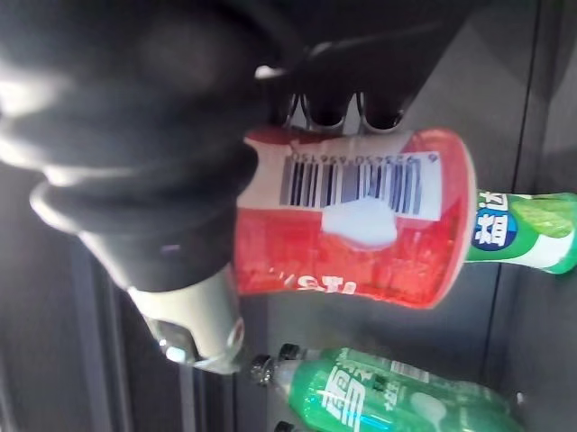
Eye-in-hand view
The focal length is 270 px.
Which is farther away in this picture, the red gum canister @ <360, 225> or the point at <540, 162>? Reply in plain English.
Farther: the point at <540, 162>

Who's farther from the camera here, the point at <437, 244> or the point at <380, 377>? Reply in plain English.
The point at <380, 377> sits farther back.

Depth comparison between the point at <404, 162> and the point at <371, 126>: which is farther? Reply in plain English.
It's the point at <371, 126>.

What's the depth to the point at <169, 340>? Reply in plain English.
The depth is 2.9 inches.

